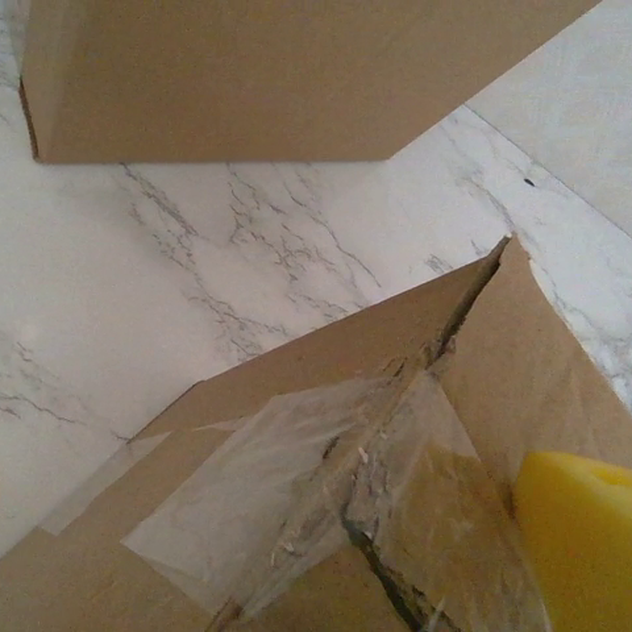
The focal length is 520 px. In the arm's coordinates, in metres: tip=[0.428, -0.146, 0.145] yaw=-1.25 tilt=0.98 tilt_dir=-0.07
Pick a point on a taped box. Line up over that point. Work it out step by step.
Taped box: at (385, 529)
Spot straight below the gripper: (252, 474)
Error right in the image ≈ 0.006 m
Error up in the image ≈ -0.008 m
Image right, in the arm's axes = (cos(yaw), sin(yaw)) = (cos(-1.25), sin(-1.25)) = (0.315, -0.949)
Image up, in the arm's axes = (-sin(yaw), cos(yaw)) = (0.949, 0.315)
Move = error right * image right + error up * image up = 0.006 * (0.315, -0.949) + (-0.008) * (0.949, 0.315) = (-0.006, -0.008) m
Target = tip + move = (0.428, -0.146) + (-0.006, -0.008) = (0.422, -0.154) m
Distance to move = sqrt((-0.006)^2 + (-0.008)^2) = 0.010 m
Already lined up (within 0.02 m)? 0.010 < 0.02, so yes
